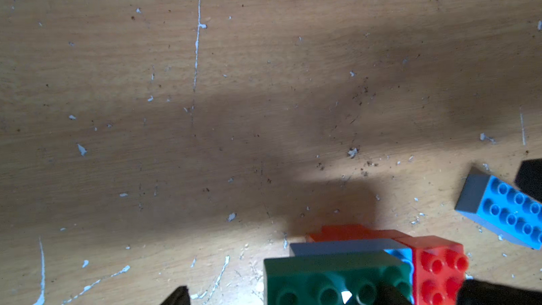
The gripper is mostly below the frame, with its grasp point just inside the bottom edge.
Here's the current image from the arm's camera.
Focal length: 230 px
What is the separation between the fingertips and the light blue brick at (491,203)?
165 millimetres

